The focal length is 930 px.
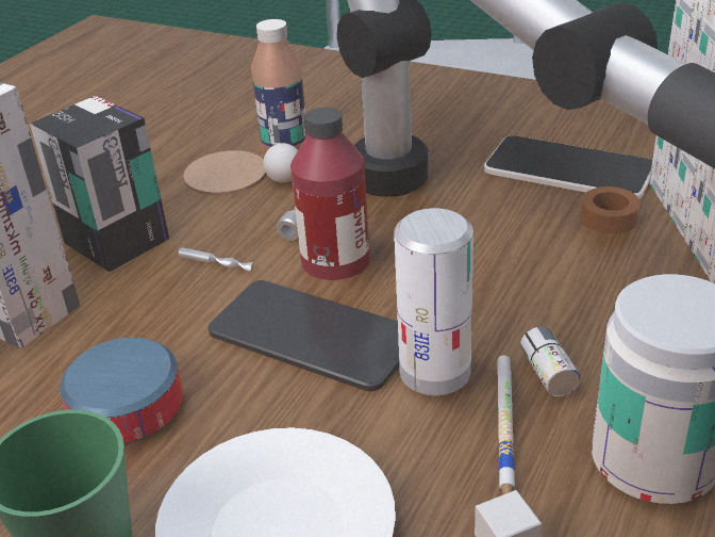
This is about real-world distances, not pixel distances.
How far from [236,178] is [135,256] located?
0.15 m

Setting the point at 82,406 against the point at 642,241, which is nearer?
the point at 82,406

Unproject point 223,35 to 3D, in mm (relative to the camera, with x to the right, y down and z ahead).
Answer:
(-186, -324, 1290)

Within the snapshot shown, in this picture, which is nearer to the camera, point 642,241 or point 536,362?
point 536,362

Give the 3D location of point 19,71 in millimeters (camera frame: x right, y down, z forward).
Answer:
(-450, -262, 1228)

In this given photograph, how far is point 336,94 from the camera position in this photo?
3.650ft

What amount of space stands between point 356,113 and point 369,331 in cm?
40.5

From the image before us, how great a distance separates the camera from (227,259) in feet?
2.72

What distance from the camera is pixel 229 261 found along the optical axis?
0.83 meters

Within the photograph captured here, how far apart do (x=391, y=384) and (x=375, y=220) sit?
0.23 meters

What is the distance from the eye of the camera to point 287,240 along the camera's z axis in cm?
85.8

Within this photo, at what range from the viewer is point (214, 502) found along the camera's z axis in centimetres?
60.3

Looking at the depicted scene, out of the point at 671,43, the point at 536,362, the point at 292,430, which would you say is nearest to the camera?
the point at 292,430

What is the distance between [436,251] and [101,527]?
265mm

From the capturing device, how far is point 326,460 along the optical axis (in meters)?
0.62

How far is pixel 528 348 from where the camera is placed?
27.24 inches

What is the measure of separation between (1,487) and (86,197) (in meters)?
0.32

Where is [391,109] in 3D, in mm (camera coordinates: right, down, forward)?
(32, -150, 873)

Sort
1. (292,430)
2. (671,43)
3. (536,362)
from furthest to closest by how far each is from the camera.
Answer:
1. (671,43)
2. (536,362)
3. (292,430)

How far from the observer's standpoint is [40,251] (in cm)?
74.2

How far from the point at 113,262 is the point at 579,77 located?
43.8 cm

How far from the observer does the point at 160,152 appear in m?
1.02

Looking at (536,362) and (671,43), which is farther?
(671,43)
